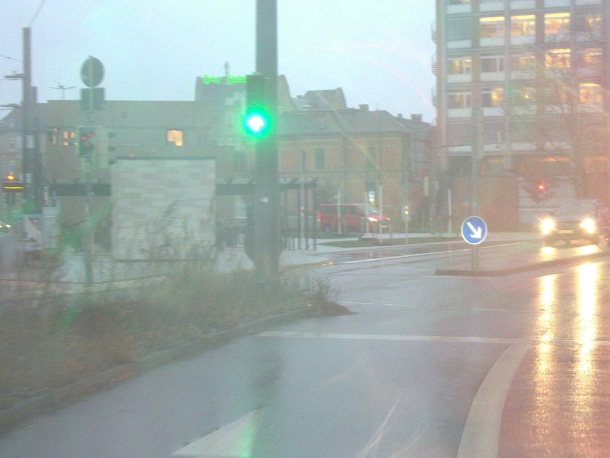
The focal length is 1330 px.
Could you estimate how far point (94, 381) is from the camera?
1061 centimetres

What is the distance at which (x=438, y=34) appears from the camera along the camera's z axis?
28043 millimetres

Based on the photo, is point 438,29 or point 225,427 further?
point 438,29

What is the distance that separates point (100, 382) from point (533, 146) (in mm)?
18774

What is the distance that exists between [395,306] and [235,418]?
62.8ft

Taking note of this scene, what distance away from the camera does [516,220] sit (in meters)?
28.1

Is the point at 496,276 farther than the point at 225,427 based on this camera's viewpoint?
Yes

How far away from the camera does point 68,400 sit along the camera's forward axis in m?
9.85

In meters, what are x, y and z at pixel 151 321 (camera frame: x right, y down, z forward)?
(-1.58, 0.95, 13.67)

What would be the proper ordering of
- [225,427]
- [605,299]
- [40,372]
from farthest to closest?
[605,299] → [40,372] → [225,427]

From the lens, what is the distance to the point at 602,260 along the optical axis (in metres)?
27.7

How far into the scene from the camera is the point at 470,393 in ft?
92.5

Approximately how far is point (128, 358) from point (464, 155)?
17479mm

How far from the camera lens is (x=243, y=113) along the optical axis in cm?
1806

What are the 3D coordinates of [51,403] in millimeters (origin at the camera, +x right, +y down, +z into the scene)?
(-1824, 1243, 9598)

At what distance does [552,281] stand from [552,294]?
28 cm

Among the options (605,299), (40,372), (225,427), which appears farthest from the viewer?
(605,299)

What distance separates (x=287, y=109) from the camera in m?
18.4

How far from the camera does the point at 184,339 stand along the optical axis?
43.7 feet

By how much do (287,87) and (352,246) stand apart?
1029 centimetres

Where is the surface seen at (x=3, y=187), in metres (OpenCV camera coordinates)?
(-5.47, -0.74, 24.19)

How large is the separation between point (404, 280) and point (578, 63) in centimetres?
584
